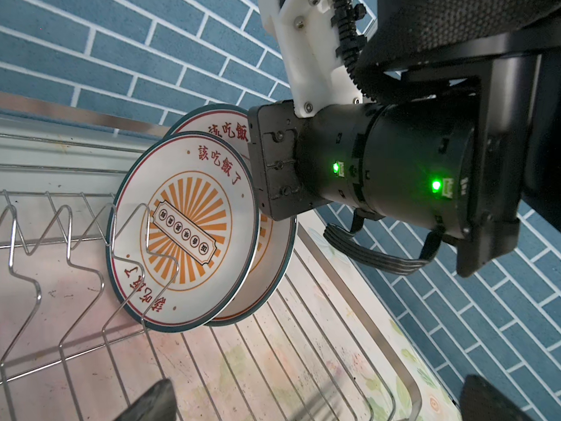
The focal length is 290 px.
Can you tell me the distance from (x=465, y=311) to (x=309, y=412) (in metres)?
0.407

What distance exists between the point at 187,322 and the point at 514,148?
268 millimetres

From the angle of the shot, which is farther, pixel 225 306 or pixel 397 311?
pixel 397 311

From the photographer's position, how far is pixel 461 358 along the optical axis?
560 mm

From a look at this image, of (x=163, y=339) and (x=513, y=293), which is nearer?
(x=163, y=339)

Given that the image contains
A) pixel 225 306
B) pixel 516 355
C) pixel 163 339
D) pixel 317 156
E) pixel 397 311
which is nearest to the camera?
pixel 317 156

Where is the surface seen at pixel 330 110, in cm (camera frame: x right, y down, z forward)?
(3.0, -5.4, 16.9)

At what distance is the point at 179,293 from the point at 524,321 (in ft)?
1.966

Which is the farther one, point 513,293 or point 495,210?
point 513,293

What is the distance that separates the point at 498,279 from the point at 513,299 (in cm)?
4.2

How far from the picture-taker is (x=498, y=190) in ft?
0.325

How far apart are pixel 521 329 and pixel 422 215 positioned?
0.585 meters

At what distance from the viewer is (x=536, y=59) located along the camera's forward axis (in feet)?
0.289

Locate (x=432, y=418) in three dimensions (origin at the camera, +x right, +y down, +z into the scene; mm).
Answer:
(254, 324, 446)

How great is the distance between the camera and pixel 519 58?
87 millimetres

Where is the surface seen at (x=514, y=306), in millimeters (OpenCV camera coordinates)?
(448, 171, 498)

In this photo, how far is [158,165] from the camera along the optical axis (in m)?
0.328

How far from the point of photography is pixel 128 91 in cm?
49.6

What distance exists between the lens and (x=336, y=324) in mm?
475

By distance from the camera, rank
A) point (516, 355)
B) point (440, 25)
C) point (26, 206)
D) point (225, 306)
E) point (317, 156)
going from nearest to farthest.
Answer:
point (440, 25) < point (317, 156) < point (225, 306) < point (26, 206) < point (516, 355)

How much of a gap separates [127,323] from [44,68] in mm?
332

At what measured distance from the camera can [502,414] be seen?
0.065m

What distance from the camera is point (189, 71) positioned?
52.1cm
